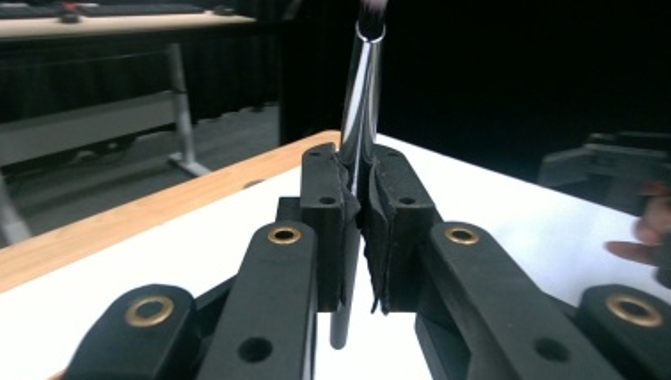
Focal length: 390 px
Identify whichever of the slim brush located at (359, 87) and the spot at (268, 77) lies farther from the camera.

The spot at (268, 77) is further.

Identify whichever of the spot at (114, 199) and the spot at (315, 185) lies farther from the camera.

The spot at (114, 199) is further.

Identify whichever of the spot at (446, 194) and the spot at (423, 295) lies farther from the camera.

The spot at (446, 194) is further.

